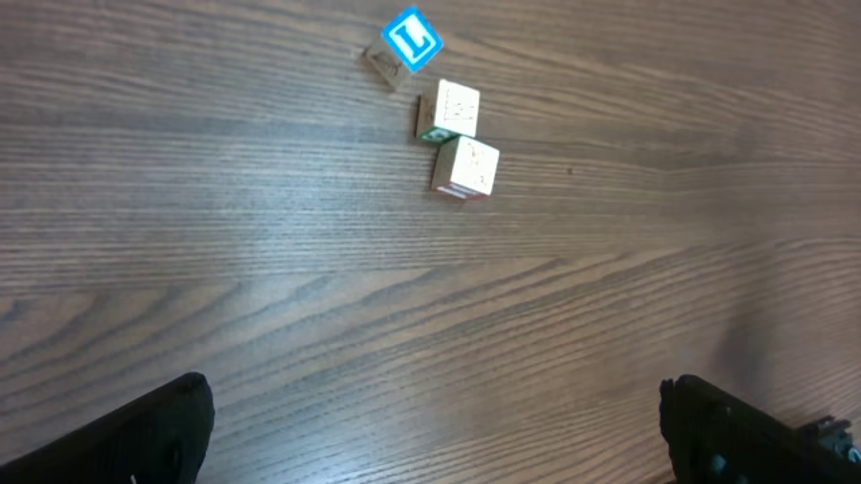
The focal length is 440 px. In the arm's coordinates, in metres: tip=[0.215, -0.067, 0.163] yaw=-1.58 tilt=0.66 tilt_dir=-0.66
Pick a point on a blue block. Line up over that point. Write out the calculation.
Blue block: pixel (410, 35)
Spot straight below the gripper: (299, 314)
Offset right in the image ≈ 0.053 m
Offset up in the image ≈ 0.164 m
Image right, in the arm's axes = (cos(yaw), sin(yaw)) = (cos(-1.58), sin(-1.58)) = (-0.009, -1.000)
Image up, in the arm's axes = (-sin(yaw), cos(yaw)) = (1.000, -0.009)
Move = offset right * image right + offset up * image up = 0.053 * (-0.009, -1.000) + 0.164 * (1.000, -0.009) = (0.164, -0.054) m
New position = tip + move = (0.215, -0.067) + (0.164, -0.054) = (0.379, -0.121) m
Length of the move = sqrt(0.164^2 + (-0.054)^2) = 0.173 m
Lined up before moving (within 0.02 m)? 0.173 >= 0.02, so no
